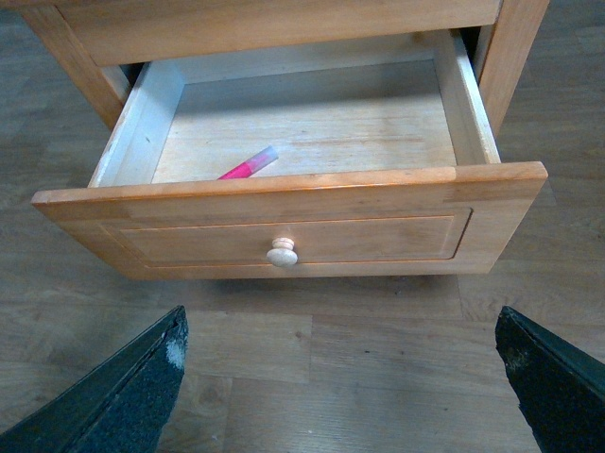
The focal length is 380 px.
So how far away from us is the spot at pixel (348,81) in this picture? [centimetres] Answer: 46.4
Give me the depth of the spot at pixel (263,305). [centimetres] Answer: 65.3
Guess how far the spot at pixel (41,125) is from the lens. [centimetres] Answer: 102.6
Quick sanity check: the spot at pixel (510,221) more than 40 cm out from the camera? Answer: No
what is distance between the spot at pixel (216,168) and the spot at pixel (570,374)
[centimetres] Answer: 39.0
